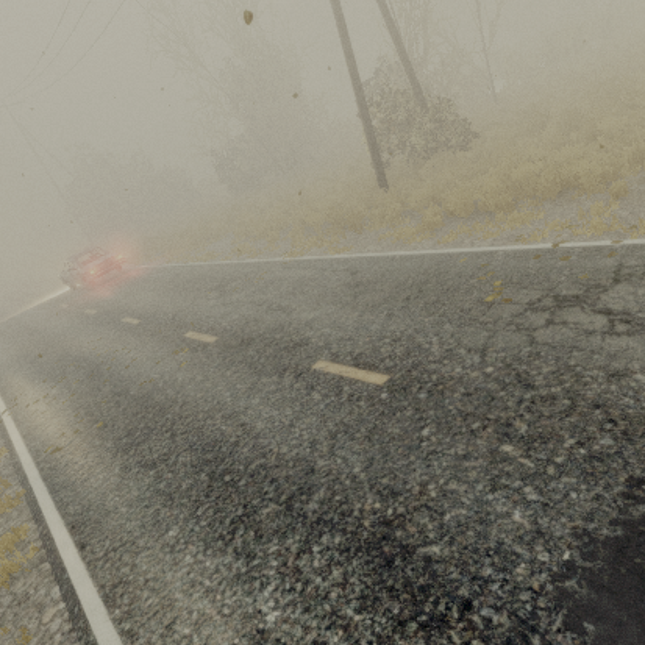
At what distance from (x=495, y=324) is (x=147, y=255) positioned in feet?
81.8

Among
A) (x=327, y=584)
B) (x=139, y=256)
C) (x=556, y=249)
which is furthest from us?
(x=139, y=256)

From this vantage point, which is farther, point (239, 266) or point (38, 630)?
point (239, 266)

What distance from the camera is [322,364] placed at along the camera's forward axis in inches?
272

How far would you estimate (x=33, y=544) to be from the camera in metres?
6.64

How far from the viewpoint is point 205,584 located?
4.26 meters

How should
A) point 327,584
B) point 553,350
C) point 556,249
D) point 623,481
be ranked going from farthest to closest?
1. point 556,249
2. point 553,350
3. point 327,584
4. point 623,481

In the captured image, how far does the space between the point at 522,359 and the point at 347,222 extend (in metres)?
8.98

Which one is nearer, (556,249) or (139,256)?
(556,249)

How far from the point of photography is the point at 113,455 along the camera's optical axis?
7.50 metres

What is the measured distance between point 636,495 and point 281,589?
2.72 meters

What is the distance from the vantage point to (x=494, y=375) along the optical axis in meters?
4.90

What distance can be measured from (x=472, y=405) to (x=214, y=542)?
9.15ft

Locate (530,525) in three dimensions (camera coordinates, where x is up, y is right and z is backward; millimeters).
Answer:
(-1417, 1452, -3188)

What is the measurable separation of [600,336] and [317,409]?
3.20 m

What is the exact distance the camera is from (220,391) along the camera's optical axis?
767cm

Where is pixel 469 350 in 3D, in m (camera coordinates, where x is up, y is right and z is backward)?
(-0.33, 1.69, -5.55)

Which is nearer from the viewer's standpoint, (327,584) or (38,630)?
(327,584)

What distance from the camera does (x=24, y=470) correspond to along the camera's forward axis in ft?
28.6

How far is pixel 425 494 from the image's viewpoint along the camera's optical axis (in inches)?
154

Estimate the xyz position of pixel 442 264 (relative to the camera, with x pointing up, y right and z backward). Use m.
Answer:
(0.95, 2.08, -8.47)

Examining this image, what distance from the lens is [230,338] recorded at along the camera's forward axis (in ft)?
31.6

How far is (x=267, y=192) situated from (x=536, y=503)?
1052 inches
